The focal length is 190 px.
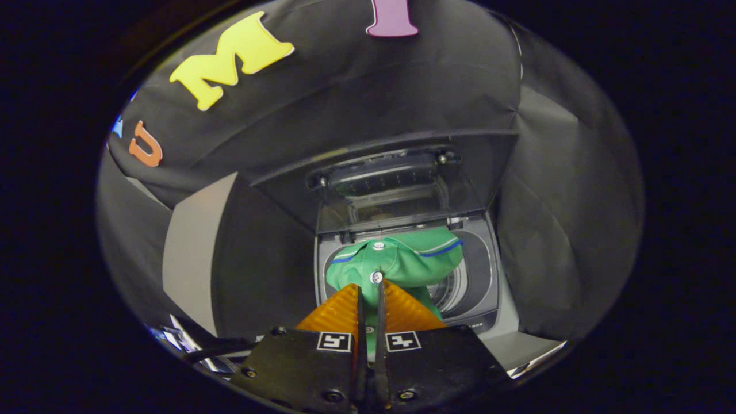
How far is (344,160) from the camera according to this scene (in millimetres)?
210

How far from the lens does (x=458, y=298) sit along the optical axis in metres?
0.292

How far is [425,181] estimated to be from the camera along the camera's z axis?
0.234 meters

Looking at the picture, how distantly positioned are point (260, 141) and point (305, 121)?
0.654 ft

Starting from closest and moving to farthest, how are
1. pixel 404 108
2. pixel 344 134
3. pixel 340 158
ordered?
1. pixel 340 158
2. pixel 404 108
3. pixel 344 134

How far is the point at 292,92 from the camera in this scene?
15.63 inches

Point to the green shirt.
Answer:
[402, 261]

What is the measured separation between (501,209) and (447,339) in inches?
31.09

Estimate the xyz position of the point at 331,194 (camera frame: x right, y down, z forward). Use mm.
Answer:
(-61, -24, 265)

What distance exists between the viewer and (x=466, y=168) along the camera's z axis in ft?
0.736

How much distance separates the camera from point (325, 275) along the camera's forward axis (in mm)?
375

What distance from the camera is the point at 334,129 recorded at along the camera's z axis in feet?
2.030

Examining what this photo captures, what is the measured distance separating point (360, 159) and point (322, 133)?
0.519 metres

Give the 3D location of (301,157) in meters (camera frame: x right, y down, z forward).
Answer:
(-0.311, -0.257, 0.728)

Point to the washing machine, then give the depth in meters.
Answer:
(489, 270), 0.281 meters

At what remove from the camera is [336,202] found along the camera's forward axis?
0.285m

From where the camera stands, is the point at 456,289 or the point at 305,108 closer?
the point at 456,289

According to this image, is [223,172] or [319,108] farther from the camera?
[223,172]

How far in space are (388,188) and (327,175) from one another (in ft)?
0.272
